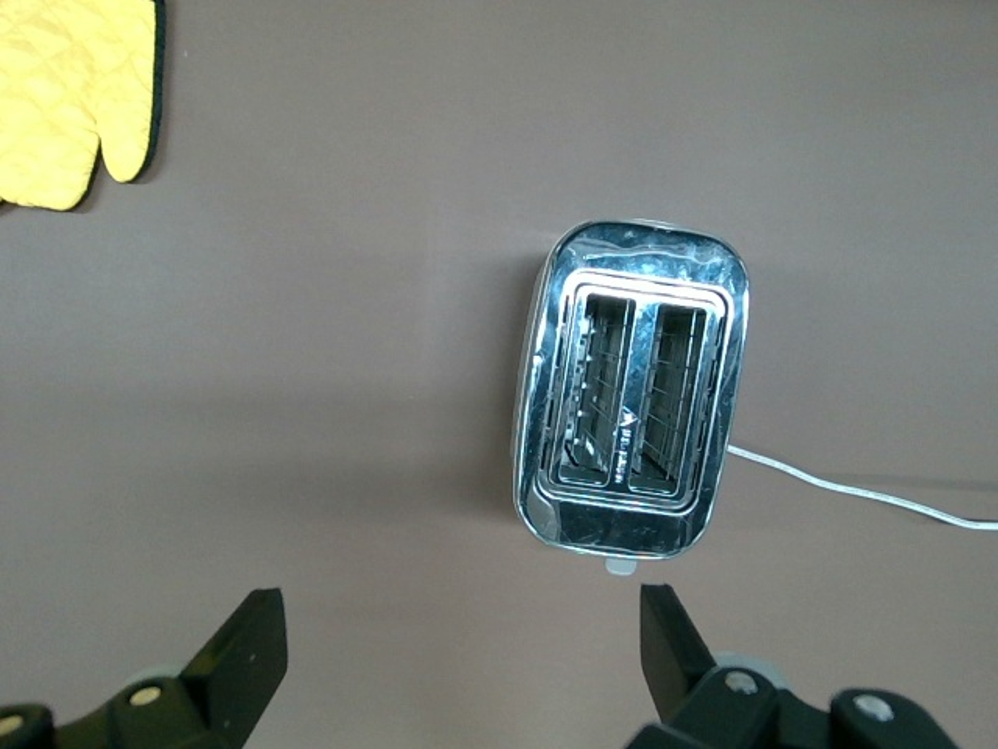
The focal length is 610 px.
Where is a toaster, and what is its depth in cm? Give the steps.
Location: (630, 408)
Endpoints: (601, 554), (654, 221)
Apparent size = sqrt((654 - 601)^2 + (554 - 221)^2) = 337 px
True size ≈ 24.7 cm
Distance = focal length * true size / apparent size = 610 * 24.7 / 337 = 44.7 cm
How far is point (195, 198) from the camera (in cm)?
60.2
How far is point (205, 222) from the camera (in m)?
0.604
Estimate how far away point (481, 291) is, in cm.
61.1
